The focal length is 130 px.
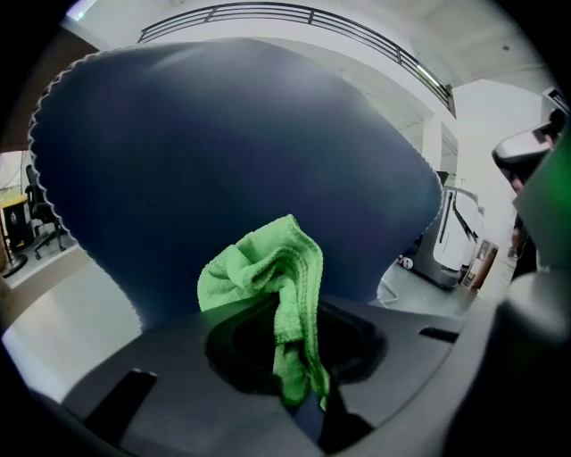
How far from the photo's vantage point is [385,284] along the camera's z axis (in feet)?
3.29

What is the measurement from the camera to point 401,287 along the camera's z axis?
0.99m

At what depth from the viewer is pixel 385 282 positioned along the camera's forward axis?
1033 mm

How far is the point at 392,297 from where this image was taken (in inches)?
33.77

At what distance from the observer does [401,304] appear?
0.78m
